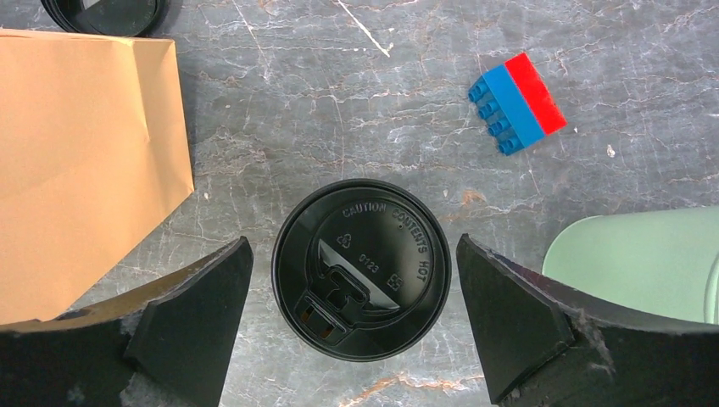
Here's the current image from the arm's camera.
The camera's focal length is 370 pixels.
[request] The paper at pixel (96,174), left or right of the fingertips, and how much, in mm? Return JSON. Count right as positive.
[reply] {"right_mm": -125}
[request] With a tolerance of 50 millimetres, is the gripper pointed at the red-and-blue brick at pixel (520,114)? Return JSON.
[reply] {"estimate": false}
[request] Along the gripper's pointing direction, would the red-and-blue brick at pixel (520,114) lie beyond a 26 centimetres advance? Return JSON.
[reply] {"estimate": false}
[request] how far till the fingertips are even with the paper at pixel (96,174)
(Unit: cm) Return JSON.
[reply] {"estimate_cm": 4.1}
